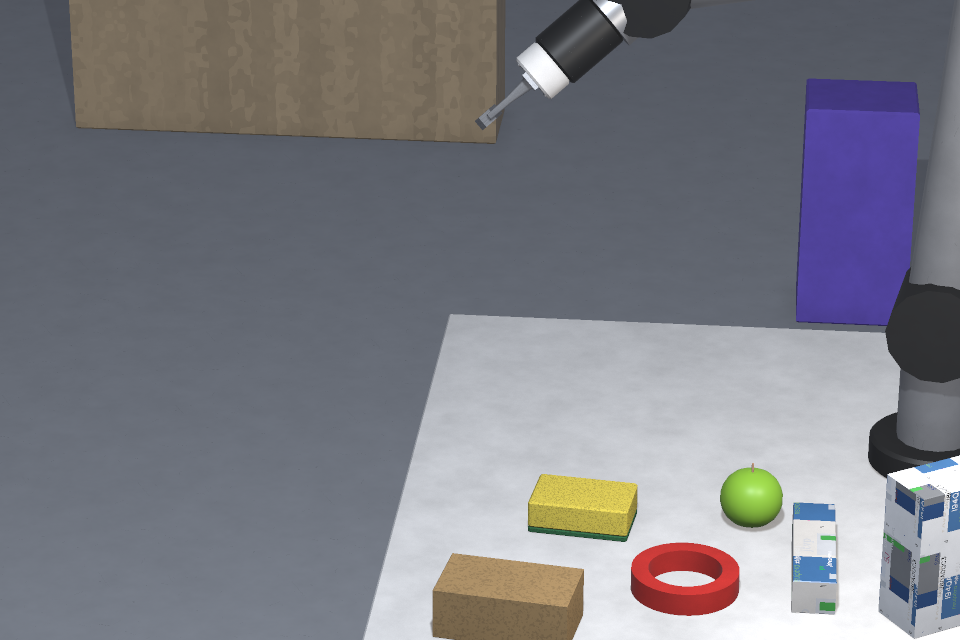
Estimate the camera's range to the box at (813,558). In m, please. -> 3.03 m
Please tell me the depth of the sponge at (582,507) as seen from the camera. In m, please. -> 3.13 m
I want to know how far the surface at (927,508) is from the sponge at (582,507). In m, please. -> 0.41 m
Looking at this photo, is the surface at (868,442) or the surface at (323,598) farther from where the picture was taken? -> the surface at (323,598)
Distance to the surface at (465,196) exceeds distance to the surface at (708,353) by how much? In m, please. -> 2.37 m
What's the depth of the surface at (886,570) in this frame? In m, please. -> 2.97 m
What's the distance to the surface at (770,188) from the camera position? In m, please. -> 5.98 m
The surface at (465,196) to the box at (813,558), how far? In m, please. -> 2.98 m
